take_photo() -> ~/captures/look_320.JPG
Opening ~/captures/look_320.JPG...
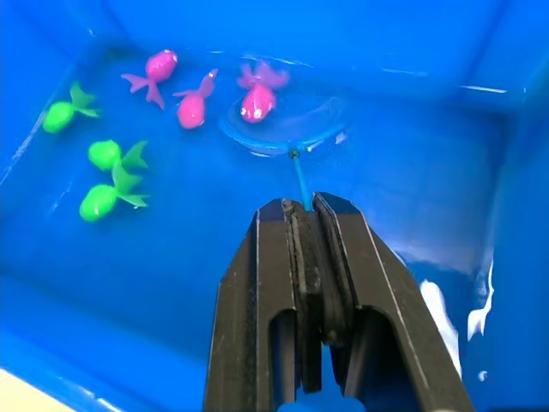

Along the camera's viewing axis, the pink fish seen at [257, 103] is 18.4 cm out.
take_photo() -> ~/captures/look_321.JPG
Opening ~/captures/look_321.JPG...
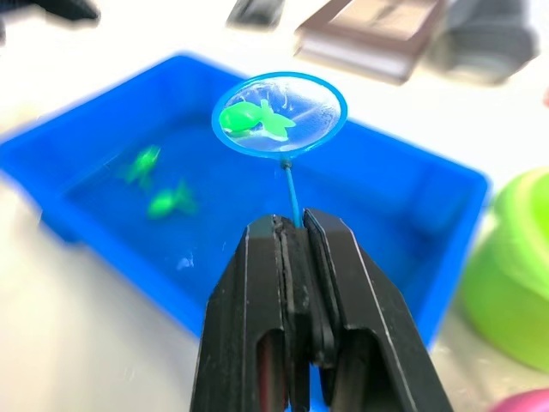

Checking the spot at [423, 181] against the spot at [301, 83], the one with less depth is the spot at [301, 83].
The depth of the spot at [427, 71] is 46.6 cm.
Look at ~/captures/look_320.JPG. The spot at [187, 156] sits 19.5 cm from the camera.
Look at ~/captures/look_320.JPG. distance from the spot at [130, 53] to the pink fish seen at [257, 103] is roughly 11.9 cm
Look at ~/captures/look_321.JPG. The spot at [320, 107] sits 18.7 cm from the camera.
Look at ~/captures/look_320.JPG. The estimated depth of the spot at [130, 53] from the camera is 23.7 cm.
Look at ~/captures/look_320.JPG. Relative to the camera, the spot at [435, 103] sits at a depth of 17.8 cm.
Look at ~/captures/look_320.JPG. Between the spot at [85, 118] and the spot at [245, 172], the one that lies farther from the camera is the spot at [85, 118].
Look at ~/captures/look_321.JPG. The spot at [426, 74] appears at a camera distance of 46.1 cm.
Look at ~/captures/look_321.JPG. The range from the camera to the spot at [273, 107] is 19.2 cm.
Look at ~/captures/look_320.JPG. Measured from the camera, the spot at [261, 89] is 18.8 cm away.
